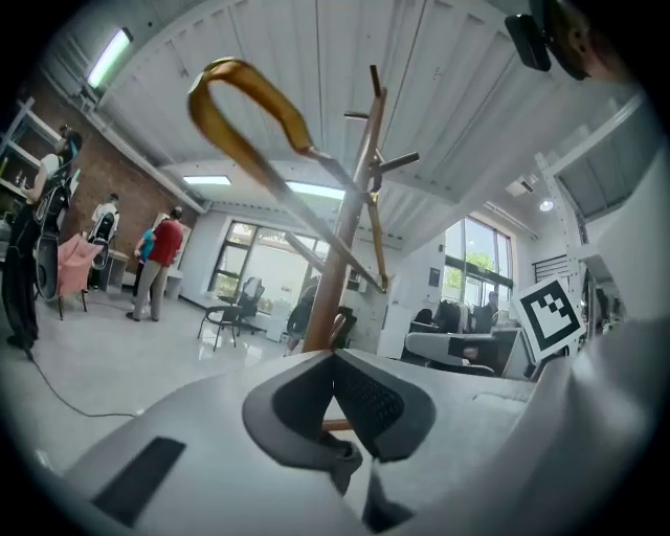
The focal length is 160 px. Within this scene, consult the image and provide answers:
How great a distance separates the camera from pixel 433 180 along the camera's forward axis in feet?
5.794

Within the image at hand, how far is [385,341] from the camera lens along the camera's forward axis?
2782 mm

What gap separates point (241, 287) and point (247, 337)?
4.398 feet

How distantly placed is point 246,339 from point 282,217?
2803mm

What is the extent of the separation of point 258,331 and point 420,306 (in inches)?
137.26

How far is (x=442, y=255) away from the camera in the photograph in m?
3.408

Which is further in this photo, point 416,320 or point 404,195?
point 416,320

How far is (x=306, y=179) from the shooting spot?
237.0 cm

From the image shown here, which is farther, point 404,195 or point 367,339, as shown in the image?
point 367,339

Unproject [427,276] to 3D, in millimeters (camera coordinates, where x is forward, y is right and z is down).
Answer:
(3272, 2098, 172)

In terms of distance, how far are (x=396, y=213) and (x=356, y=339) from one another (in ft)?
7.965

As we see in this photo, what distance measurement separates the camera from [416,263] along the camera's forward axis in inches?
130.31

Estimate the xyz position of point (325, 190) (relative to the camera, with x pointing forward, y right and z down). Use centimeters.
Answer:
(203.0, -13.2, -108.9)

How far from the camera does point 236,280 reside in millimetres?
3493

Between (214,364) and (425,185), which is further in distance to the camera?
(425,185)

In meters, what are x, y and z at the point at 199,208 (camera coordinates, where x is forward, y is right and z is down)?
(3.142, -3.424, -1.535)

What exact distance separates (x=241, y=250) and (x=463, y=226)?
19.453 ft

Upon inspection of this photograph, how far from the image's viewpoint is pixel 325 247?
3.867m

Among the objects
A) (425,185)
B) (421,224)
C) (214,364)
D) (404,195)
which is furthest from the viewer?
(421,224)

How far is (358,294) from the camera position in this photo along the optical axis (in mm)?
2936

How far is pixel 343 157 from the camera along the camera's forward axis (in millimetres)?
1812

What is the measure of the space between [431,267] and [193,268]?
5789mm

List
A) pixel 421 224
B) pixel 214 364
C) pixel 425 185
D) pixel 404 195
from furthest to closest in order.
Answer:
1. pixel 421 224
2. pixel 404 195
3. pixel 425 185
4. pixel 214 364
